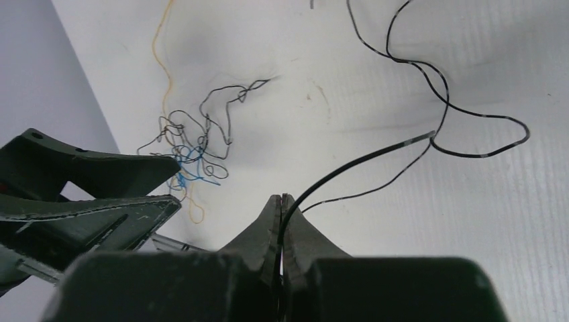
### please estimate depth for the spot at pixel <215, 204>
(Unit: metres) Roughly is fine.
About 0.48 metres

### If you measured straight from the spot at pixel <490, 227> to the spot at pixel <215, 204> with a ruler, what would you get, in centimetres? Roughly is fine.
About 38 centimetres

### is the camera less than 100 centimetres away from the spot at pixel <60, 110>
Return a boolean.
True

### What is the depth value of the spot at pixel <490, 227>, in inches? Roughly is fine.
About 8 inches

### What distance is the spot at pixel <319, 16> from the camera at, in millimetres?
About 237 millimetres

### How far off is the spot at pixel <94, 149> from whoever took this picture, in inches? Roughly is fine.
About 28 inches

